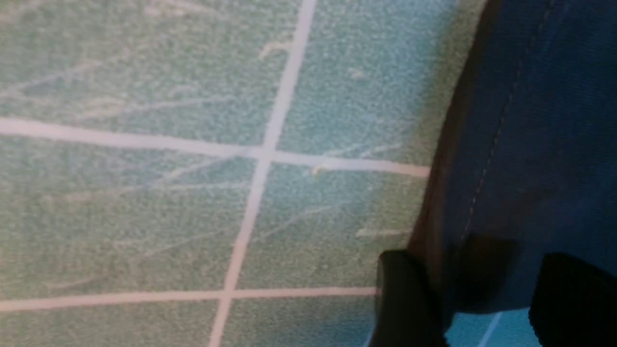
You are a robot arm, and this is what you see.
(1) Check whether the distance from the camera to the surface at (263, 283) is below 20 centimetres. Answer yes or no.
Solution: yes
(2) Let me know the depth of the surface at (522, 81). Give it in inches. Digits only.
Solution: 3.9
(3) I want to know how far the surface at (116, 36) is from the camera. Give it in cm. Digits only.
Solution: 7.0
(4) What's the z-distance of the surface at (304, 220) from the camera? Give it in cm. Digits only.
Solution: 10.2
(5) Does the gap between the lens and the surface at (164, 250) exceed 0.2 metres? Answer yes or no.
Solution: no
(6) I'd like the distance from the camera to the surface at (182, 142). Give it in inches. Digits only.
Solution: 3.2
